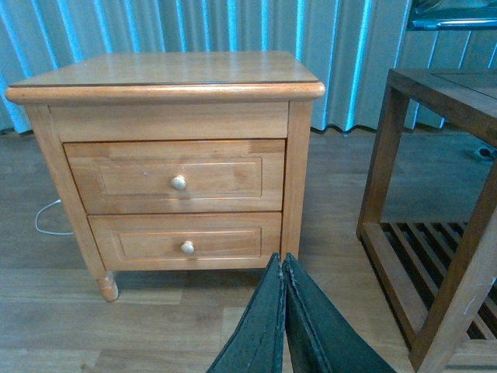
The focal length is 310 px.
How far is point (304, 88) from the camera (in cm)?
46.0
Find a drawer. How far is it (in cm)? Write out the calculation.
Location: (123, 178)
Endpoints: (74, 178), (282, 175)
Apparent size = √((282 − 74)² + (178 − 175)²) = 208 px
True size ≈ 36.8 cm
Depth = focal length × true size / apparent size = 310 × 36.8 / 208 = 54.8 cm
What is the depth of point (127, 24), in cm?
135.8
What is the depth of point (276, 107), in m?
0.484
